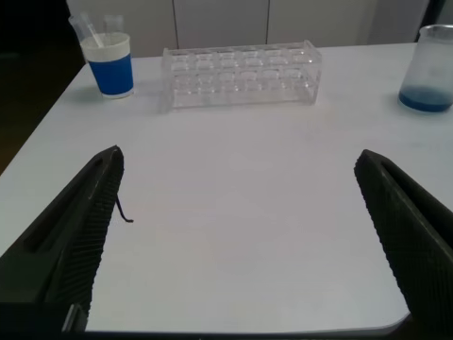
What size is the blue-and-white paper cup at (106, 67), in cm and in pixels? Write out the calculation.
Real size ≈ 10.4 cm
Edges: (104, 34), (109, 97)
Size in the image = √((109 - 104)² + (97 - 34)²) = 63 px
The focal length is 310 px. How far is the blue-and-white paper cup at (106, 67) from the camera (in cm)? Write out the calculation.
Depth = focal length · real size / size in the image = 310 · 10.4 / 63 = 51.2 cm
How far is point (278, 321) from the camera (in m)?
0.236
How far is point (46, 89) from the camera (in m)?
2.289
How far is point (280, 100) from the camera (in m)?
0.487
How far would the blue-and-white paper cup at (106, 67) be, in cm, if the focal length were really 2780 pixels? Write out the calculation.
Depth = focal length · real size / size in the image = 2780 · 10.4 / 63 = 458.9 cm
